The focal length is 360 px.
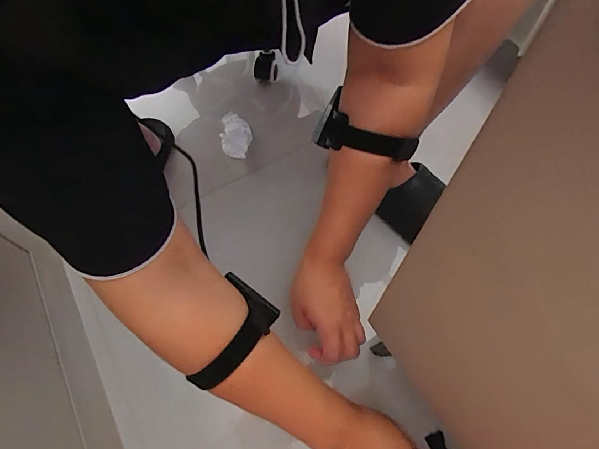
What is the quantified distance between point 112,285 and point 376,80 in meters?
0.269

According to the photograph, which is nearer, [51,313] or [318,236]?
[318,236]

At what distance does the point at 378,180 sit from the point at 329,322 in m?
0.164

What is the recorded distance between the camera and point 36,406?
13.38 inches

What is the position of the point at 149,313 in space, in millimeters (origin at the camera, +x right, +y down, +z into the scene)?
(-108, 64, 258)

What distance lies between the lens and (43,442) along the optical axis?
12.95 inches

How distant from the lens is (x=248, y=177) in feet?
2.139

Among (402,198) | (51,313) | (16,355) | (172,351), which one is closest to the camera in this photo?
(172,351)

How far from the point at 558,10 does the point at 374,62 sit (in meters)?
0.236

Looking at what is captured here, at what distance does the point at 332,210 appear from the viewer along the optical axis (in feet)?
1.252

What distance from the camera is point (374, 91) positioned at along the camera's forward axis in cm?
31.8

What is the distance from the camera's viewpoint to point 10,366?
0.334 meters

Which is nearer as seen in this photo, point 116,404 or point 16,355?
point 16,355

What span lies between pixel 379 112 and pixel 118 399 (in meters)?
0.476

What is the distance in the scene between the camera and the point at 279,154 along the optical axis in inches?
26.51

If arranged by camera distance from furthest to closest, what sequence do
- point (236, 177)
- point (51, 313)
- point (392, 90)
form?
point (236, 177) > point (51, 313) > point (392, 90)

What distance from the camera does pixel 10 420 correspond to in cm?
30.9

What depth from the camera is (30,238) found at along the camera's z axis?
1.605 feet

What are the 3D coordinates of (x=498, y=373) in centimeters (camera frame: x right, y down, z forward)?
(13.9, 10.3, 24.9)

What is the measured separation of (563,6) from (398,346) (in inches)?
11.68

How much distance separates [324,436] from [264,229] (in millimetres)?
359

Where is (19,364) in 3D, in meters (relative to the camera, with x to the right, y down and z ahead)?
(-0.271, 0.135, 0.345)

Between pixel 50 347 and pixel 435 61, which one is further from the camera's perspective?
pixel 50 347
